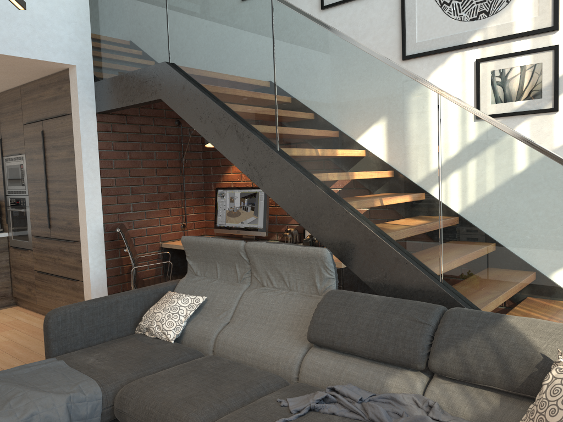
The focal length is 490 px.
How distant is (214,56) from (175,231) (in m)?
2.21

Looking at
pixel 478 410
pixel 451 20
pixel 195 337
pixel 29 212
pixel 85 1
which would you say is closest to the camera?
pixel 478 410

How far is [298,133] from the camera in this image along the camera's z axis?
295cm

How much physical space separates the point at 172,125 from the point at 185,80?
1529 mm

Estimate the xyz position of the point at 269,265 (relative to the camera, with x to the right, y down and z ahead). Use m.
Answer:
(-0.08, 0.33, 2.97)

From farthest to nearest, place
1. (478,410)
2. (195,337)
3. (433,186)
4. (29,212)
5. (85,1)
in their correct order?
(29,212)
(85,1)
(195,337)
(433,186)
(478,410)

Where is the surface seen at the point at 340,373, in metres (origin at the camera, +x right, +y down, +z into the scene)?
(0.28, 0.77, 2.30)

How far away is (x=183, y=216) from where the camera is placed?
5139mm

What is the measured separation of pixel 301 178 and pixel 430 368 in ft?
4.30

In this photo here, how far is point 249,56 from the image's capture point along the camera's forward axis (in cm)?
315

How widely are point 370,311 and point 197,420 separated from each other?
3.06ft

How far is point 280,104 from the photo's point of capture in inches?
119

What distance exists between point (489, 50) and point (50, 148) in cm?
388

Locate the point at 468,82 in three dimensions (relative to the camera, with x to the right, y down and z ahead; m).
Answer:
(1.30, -0.90, 3.40)

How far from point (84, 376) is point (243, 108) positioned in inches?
73.0

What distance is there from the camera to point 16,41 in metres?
3.85

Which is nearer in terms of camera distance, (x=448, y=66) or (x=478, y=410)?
(x=478, y=410)

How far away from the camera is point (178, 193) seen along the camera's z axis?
16.6 ft

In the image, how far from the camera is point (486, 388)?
1.95 metres

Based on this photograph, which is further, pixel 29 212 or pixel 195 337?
pixel 29 212

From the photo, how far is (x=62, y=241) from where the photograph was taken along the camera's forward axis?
15.3 ft

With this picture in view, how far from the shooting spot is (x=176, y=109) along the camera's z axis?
3616mm
